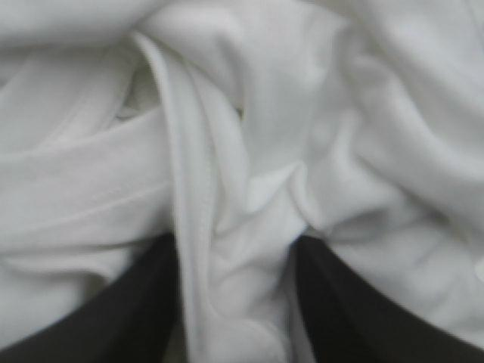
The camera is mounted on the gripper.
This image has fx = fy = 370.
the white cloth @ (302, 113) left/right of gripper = Right
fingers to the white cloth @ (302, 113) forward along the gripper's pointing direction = 0.4 inches
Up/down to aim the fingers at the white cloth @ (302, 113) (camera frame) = Up
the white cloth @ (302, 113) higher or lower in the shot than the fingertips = Higher
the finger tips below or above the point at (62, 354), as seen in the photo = Above
